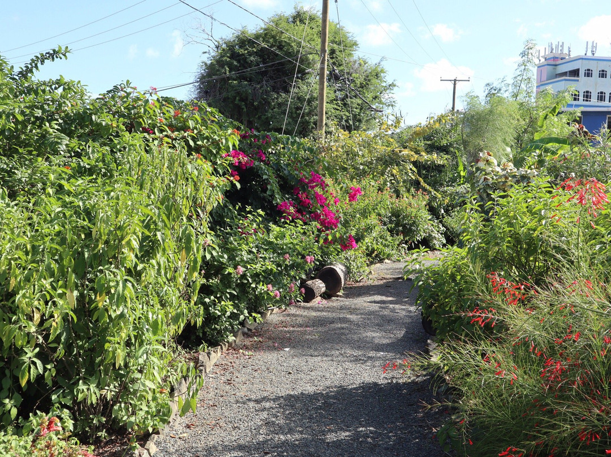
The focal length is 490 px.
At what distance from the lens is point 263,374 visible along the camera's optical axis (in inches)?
177

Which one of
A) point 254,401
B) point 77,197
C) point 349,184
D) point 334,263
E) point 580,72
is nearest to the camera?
point 77,197

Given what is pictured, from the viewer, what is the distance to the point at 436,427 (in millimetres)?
3389

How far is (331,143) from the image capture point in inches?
389

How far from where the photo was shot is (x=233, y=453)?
10.2 feet

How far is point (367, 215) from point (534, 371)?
27.5ft

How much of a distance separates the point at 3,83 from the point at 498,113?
1936 centimetres

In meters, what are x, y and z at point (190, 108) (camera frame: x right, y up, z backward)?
(-1.33, 1.38, -5.70)

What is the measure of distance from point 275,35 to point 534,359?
24026 millimetres

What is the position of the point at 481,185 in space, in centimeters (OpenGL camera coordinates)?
(182, 44, -512)

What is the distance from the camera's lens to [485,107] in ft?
70.3

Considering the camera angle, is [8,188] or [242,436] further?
[8,188]

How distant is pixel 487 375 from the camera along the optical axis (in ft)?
7.64

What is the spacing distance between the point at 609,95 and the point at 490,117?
5195cm

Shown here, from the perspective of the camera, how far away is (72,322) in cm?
266

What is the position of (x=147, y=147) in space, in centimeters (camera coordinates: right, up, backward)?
(-146, 75, -456)

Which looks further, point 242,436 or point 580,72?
point 580,72

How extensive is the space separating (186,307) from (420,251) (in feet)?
7.31

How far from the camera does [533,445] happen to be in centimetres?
200

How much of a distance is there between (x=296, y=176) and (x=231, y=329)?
3024 mm

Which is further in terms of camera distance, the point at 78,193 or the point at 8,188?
the point at 8,188

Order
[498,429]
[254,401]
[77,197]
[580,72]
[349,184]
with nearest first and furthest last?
[498,429] < [77,197] < [254,401] < [349,184] < [580,72]

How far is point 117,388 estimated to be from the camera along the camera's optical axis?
292 centimetres
